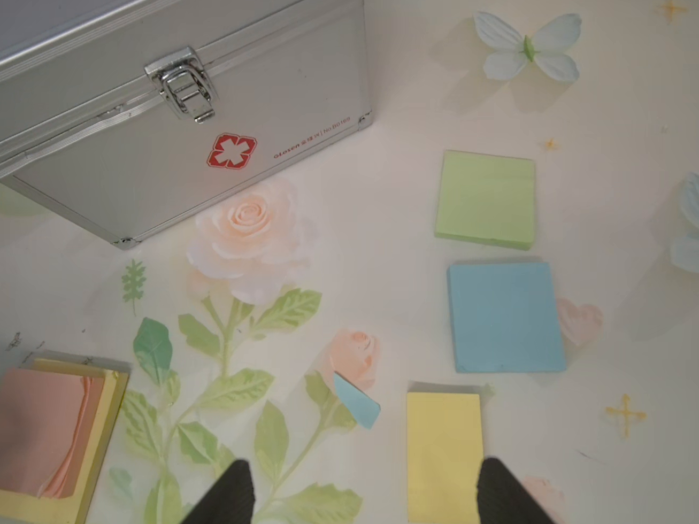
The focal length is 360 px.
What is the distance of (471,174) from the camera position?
318mm

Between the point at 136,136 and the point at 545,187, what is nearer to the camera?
the point at 136,136

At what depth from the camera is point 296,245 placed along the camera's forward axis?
31.9cm

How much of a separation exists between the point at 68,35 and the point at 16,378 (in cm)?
24.2

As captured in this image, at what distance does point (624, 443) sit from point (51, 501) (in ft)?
1.360

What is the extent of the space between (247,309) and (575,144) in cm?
32.5

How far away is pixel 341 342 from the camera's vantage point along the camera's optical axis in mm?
288

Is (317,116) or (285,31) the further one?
(317,116)

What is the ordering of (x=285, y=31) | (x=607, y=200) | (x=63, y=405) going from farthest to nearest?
1. (x=607, y=200)
2. (x=63, y=405)
3. (x=285, y=31)

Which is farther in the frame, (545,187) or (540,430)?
(545,187)

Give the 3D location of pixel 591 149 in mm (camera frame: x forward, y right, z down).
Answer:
(318, 221, -95)

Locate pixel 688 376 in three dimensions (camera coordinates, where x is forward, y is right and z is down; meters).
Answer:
(0.253, 0.251, 0.079)

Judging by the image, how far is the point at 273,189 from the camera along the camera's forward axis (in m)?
0.340

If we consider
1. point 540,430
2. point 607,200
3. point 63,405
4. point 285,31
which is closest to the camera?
point 285,31

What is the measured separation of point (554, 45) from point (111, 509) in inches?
21.46

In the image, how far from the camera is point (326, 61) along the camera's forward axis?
0.264 meters

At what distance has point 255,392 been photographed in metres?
0.284

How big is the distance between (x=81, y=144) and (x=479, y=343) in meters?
0.295

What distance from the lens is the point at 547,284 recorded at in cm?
27.4

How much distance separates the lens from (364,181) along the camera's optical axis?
0.332 meters

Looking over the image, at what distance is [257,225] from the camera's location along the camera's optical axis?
0.329 metres

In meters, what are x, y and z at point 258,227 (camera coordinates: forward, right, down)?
(0.328, -0.082, -0.028)

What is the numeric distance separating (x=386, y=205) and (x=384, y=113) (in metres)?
0.094
